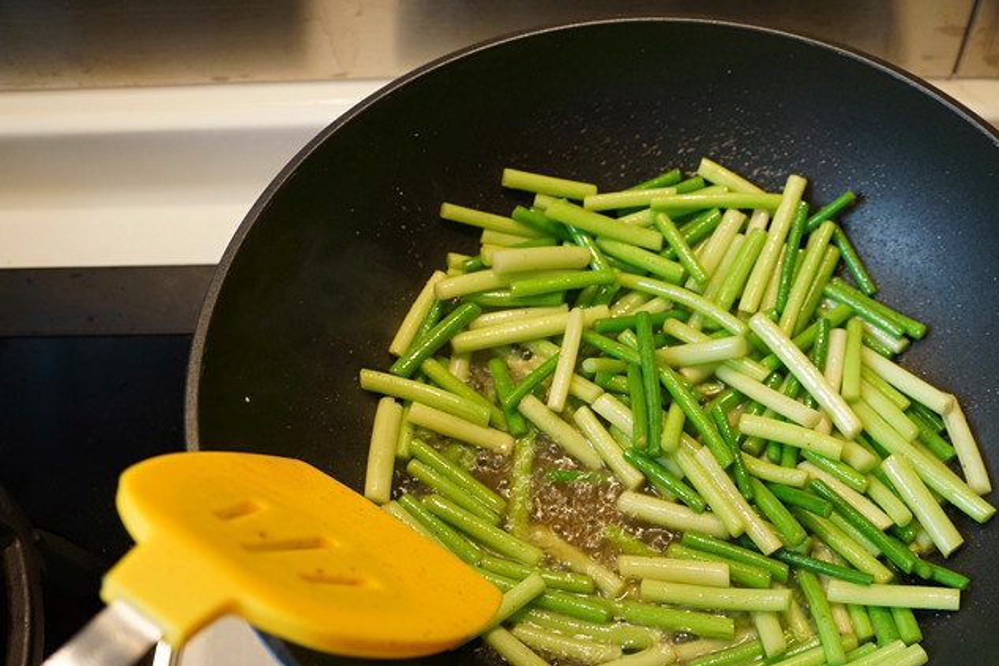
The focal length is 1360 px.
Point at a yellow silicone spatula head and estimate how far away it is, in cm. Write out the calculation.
Position in the image: (288, 561)
Edge pixels: (120, 513), (493, 611)
Size in the image = sqrt((493 - 120)^2 + (611 - 513)^2) = 386 px
Actual size: about 9.9 cm
Depth = focal length * actual size / size in the image = 1360 * 9.9 / 386 = 34.9 cm
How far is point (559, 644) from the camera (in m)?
0.46
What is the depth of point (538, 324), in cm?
50.7
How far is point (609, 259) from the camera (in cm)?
53.2
